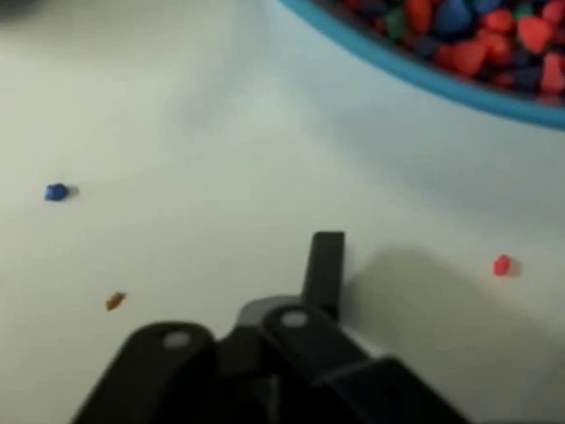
- What depth does the camera see the blue crumb at (57, 192) at, in centimeters?
- 17.8 cm
- What's the depth of the spot at pixel (437, 187) in this frame, in centimeters?
- 16.9 cm
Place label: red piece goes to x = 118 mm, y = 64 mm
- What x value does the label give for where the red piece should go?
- The label gives an x value of 118 mm.
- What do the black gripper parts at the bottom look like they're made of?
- They look like they're made of black plastic, perhaps with metal fasteners.
- Tell me the distance between the spot at pixel (261, 41) and the red crumb at (502, 264). [centimeters]
- 8.2 cm
- distance from camera to the red crumb at (502, 264), in centimeters?
- 16.3 cm
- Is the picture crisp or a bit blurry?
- A bit blurry and soft
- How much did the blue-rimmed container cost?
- Can't tell from the photo
